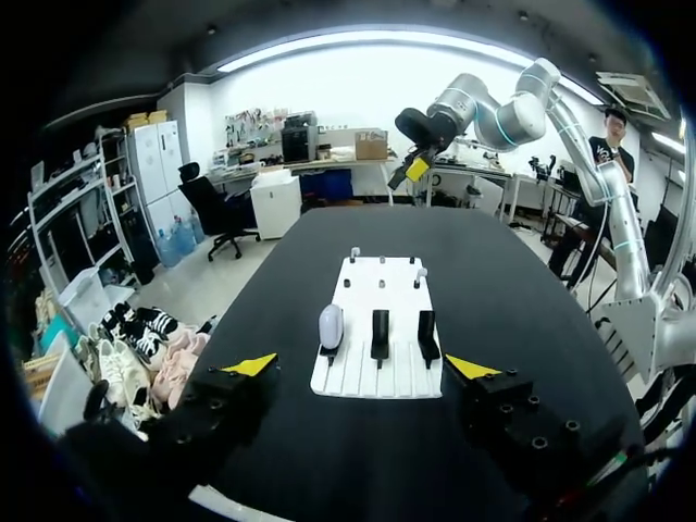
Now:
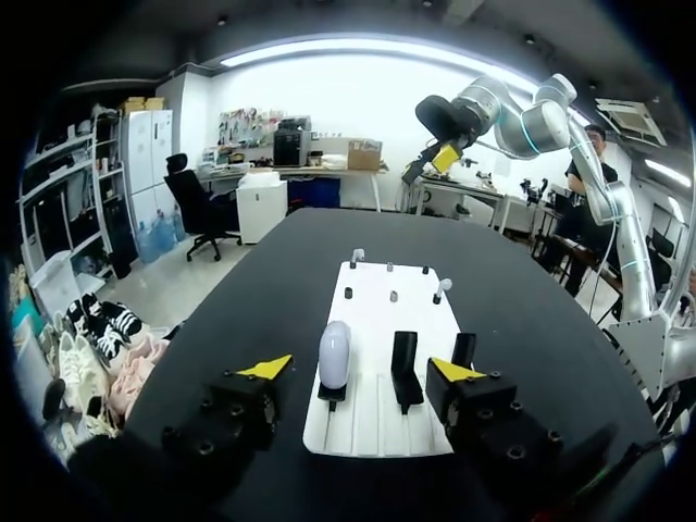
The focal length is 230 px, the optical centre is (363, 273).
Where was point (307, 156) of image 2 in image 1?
[315, 150]
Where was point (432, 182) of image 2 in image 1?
[440, 166]
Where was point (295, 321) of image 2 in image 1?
[307, 307]
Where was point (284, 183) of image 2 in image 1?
[296, 178]
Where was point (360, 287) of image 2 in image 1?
[356, 278]
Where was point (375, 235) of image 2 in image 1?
[375, 231]
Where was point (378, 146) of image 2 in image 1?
[384, 135]
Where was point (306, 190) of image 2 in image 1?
[318, 183]
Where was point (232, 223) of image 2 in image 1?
[249, 221]
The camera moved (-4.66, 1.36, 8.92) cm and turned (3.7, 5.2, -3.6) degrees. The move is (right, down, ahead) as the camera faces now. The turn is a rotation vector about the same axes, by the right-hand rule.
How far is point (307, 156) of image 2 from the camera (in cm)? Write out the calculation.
Same point in image 1: (315, 150)
Lens distortion: too large to triangulate
Estimated depth ≈ 249.2 cm
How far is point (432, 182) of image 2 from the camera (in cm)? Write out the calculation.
Same point in image 1: (440, 166)
Lens distortion: too large to triangulate
Estimated depth ≈ 207.1 cm
